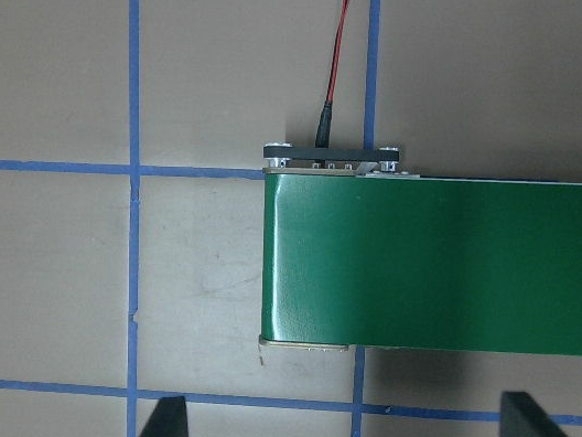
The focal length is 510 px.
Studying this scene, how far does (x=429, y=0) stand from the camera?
1.621ft

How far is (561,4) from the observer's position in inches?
19.07

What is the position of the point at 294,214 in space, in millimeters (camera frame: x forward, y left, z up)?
(448, -3, 3)

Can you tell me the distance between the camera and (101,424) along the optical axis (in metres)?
0.556

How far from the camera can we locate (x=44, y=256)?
1.791ft

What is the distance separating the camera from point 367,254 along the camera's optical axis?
1.460ft

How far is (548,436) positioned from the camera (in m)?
0.117

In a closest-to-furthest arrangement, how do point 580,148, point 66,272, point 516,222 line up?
point 516,222 → point 580,148 → point 66,272

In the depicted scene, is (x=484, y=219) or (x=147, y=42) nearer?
(x=484, y=219)

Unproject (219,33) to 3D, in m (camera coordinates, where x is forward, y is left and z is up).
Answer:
(0.513, 0.071, 0.184)

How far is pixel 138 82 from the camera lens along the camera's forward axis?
0.523m

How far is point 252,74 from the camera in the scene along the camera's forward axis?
20.21 inches

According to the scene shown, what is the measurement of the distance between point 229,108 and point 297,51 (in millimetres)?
88

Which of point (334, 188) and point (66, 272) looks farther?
point (66, 272)

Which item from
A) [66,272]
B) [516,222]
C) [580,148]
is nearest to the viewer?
[516,222]

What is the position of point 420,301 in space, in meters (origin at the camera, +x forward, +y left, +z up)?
(0.444, -0.113, -0.073)

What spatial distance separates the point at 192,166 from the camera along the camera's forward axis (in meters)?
0.525

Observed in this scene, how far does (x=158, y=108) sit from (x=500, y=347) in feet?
1.305

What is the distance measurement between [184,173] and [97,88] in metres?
0.124

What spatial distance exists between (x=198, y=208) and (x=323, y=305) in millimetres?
170

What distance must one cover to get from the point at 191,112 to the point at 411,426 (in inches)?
15.55

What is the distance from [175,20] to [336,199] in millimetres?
249

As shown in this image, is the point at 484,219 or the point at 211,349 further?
the point at 211,349
